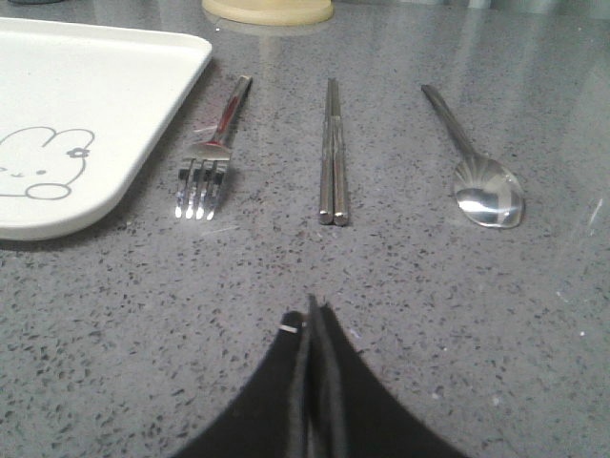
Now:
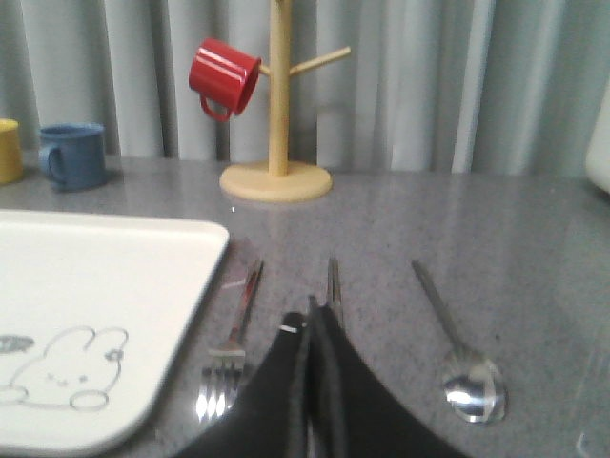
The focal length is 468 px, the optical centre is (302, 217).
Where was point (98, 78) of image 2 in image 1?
out of view
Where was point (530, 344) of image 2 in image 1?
[550, 163]
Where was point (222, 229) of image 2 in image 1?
[203, 41]
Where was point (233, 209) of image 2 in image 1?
[217, 29]
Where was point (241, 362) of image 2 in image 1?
[225, 165]
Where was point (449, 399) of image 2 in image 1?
[459, 206]
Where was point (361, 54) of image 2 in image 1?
out of view
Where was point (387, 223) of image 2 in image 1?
[394, 51]
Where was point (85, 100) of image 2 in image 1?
out of view
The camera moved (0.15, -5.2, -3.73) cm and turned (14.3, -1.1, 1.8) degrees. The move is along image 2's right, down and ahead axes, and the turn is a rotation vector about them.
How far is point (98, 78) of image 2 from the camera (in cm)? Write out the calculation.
Match in image 1: out of view, so can't triangulate
Depth by eye: about 74.1 cm
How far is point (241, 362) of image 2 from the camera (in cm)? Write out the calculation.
Match in image 1: (225, 165)
Lens distortion: small
Corrected for the turn = (225, 165) rotated by (-14.3, 1.1, -1.8) degrees = (234, 285)
Shift in y = 285 - 362 = -77 px
Pixels from centre = 285 - 217 = 68 px
Depth = (focal length * move down - pixels from centre * move ahead) / shift = (468 * (-5.2) - 68 * (-3.73)) / (-77) = (-2433.6 - (-253.64)) / (-77) = -2179.96 / (-77) = 28.3 cm
